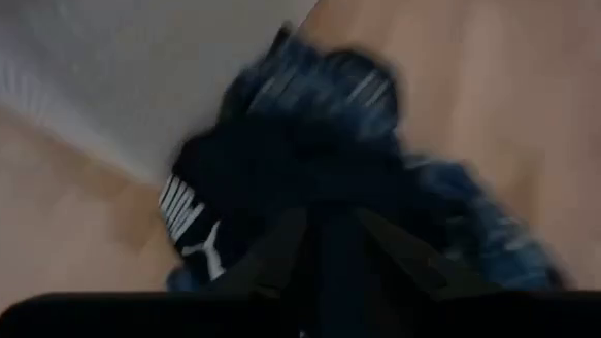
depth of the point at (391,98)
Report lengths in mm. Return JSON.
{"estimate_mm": 337}
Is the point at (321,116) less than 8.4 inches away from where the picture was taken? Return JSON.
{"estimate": false}
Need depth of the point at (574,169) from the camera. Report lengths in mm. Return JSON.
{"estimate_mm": 325}
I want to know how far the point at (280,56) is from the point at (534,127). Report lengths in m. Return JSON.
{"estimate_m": 0.273}
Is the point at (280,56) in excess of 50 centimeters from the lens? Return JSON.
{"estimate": false}
